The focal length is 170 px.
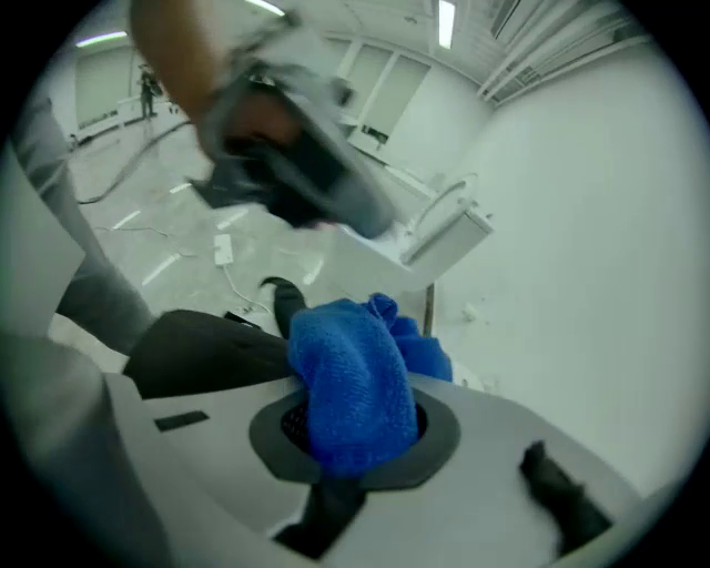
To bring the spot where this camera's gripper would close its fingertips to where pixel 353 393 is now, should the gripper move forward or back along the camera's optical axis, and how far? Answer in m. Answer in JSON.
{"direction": "back", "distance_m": 0.048}

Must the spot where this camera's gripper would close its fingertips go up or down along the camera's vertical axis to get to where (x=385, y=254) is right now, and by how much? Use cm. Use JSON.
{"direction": "up", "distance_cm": 16.8}

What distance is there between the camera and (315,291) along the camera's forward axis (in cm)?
93.6

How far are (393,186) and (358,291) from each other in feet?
3.50

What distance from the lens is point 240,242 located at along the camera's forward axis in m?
0.90

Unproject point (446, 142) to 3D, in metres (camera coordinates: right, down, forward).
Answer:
(1.834, -2.827, 2.579)

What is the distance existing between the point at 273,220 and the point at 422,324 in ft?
4.23

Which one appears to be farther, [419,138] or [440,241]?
[419,138]

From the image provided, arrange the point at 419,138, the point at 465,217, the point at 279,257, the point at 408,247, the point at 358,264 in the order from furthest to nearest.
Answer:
1. the point at 419,138
2. the point at 279,257
3. the point at 358,264
4. the point at 408,247
5. the point at 465,217

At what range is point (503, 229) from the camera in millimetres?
805

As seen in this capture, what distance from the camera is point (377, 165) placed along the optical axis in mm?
3246

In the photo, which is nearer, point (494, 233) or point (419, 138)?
point (494, 233)

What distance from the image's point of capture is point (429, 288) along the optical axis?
1.28 meters

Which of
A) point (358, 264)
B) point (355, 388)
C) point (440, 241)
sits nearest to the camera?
point (355, 388)

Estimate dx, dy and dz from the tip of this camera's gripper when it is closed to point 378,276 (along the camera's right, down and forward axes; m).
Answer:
(0.118, -0.077, 0.703)

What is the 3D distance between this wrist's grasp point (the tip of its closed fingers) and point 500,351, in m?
0.70

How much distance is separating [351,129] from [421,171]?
171.1 centimetres

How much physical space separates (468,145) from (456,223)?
12.167 ft

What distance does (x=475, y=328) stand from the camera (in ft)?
2.19

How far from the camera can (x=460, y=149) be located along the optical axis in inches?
99.58

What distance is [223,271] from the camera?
0.77 m

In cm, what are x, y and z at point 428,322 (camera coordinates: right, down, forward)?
(48.3, 27.0, 104.8)

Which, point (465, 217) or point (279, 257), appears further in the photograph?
point (279, 257)

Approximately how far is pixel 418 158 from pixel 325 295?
146.95 inches

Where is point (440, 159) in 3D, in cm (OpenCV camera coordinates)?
(176.4, -254.9, 281.4)

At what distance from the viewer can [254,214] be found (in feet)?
3.50

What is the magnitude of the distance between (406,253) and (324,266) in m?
0.57
